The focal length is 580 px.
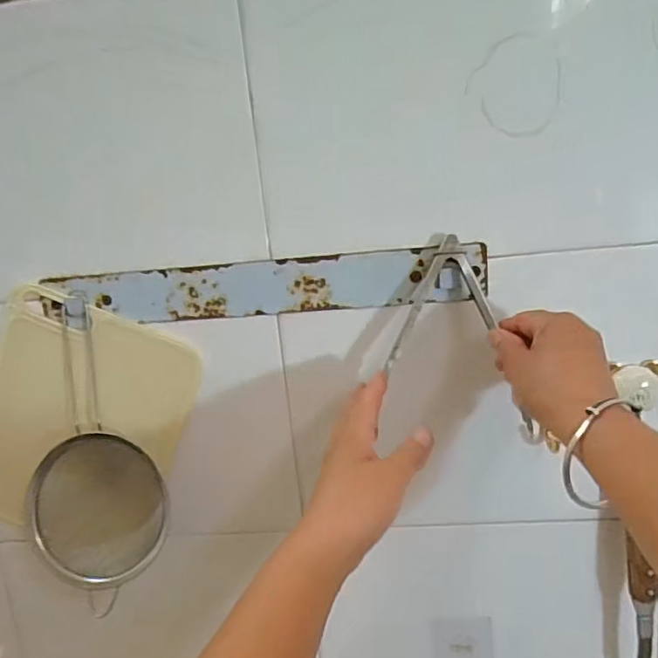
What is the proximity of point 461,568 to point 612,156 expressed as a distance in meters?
0.404

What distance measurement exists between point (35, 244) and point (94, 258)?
59 mm

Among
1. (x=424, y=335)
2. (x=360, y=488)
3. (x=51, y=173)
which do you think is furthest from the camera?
(x=51, y=173)

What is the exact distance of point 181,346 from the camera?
532mm

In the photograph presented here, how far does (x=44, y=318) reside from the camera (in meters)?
0.528

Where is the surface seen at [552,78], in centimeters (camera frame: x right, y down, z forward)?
(17.7, -19.7, 45.5)

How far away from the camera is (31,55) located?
0.544m

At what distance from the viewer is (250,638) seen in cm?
28.4

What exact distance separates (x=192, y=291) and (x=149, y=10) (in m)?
0.276

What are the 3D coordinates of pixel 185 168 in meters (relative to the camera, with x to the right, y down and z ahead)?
(-0.155, -0.173, 0.621)

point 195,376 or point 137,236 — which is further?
point 137,236

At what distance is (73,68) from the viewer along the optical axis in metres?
0.560

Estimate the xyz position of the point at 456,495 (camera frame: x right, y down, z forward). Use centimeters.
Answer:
(11.7, 15.2, 52.6)

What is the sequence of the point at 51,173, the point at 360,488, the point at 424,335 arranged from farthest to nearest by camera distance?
the point at 51,173 → the point at 424,335 → the point at 360,488

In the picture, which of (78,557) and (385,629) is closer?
(78,557)

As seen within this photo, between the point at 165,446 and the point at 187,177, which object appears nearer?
the point at 165,446

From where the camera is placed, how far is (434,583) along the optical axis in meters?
0.583

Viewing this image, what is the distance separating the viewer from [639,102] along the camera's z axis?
0.450 meters

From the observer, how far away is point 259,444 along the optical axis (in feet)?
1.778

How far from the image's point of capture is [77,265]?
624mm

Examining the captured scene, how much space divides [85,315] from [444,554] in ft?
1.361

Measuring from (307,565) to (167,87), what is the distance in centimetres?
48.8

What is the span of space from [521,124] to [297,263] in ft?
0.710
